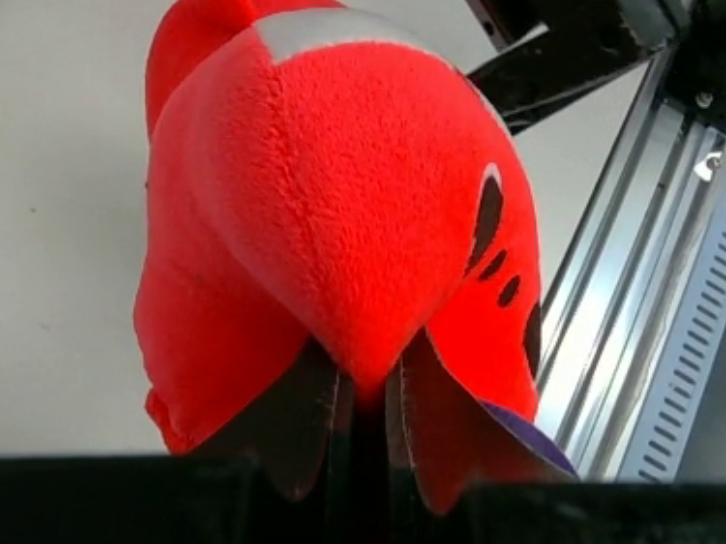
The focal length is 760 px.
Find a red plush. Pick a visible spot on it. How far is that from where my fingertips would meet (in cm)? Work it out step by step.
Where the fingertips would meet: pixel (370, 327), depth ≈ 14.9 cm
Red plush: pixel (341, 200), depth ≈ 11.3 cm
Forward = object depth - fingertip depth = 11.3 - 14.9 = -3.6 cm
Right of the fingertips ≈ -0.5 cm
Down from the fingertips ≈ -2.4 cm
Total distance = √(forward² + right² + down²) = √((-3.6)² + (-0.5)² + (-2.4)²) = 4.4 cm
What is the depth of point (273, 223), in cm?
11.3
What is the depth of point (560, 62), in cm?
22.3
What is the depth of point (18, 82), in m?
0.497
